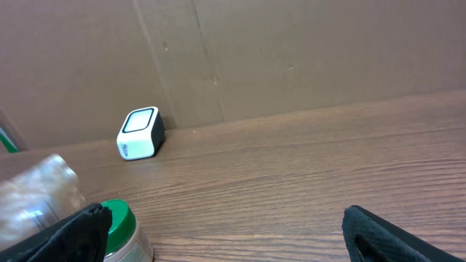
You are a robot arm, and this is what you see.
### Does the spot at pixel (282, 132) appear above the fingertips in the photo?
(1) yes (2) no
(1)

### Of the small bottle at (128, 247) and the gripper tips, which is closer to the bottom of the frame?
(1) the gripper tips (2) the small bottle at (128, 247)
(2)

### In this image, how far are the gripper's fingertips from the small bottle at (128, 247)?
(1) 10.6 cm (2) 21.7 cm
(2)

